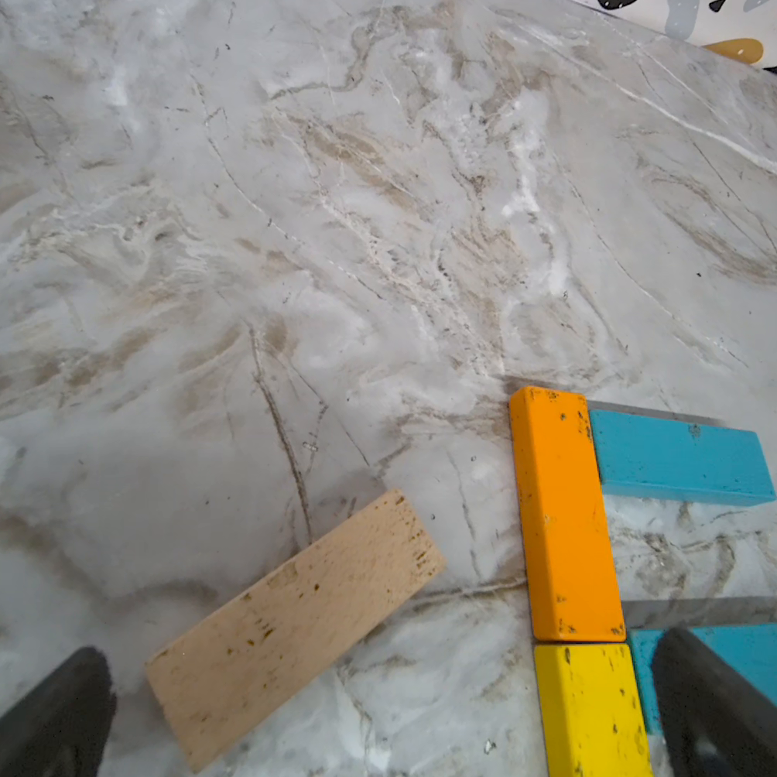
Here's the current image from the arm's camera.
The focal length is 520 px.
Follow the gripper's pointing line: does it get within 2.7 cm of the pale wood plank? (yes/no)
No
Going 2 cm along the direction the fingers point: short of the pale wood plank still? (yes/no)
Yes
